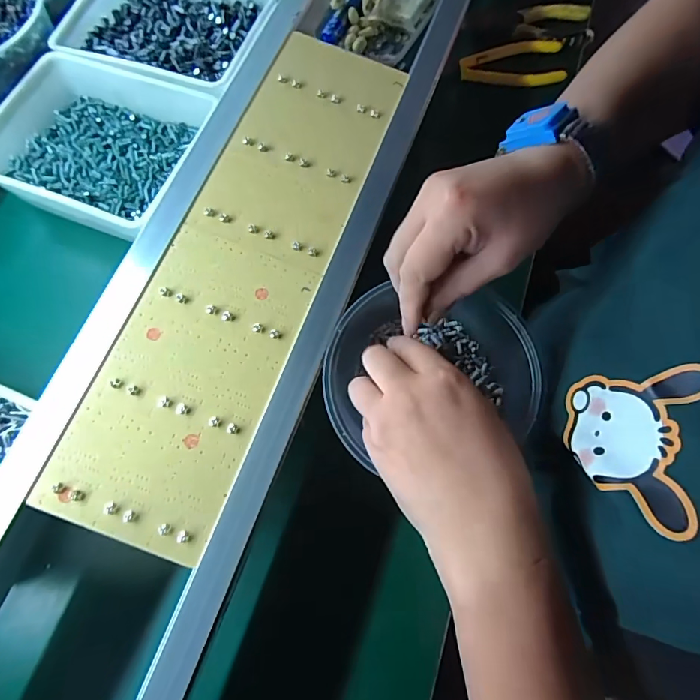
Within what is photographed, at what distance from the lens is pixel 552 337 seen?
0.357 meters

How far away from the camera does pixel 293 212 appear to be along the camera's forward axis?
0.319 m

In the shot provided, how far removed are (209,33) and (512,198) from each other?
0.413m

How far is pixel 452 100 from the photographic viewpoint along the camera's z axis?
48.3 centimetres

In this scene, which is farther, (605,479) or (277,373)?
(277,373)

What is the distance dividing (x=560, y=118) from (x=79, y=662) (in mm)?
487

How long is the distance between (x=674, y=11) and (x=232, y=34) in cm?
39.1

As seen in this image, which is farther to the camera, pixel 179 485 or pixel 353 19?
pixel 353 19

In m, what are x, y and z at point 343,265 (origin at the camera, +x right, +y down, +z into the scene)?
(-0.005, -0.062, 0.311)

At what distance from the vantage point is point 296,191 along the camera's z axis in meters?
0.325

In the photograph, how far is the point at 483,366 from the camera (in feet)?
1.082

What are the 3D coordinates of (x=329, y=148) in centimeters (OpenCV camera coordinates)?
(-1.6, -16.1, 33.7)

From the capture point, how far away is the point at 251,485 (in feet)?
0.880

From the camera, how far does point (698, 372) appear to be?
0.191 metres

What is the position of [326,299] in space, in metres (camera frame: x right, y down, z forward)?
(-0.017, -0.037, 0.304)

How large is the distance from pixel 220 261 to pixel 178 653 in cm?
24.1

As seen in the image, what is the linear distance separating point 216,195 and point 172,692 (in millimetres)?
312

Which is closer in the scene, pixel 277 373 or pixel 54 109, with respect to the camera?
pixel 277 373

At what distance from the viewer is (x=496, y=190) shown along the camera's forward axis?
8.82 inches

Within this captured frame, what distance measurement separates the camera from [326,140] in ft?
1.115

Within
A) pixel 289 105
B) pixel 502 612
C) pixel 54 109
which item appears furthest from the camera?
pixel 54 109

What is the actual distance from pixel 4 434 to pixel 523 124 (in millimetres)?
408

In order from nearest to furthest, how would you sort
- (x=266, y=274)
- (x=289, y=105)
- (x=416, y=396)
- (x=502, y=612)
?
(x=502, y=612) → (x=416, y=396) → (x=266, y=274) → (x=289, y=105)
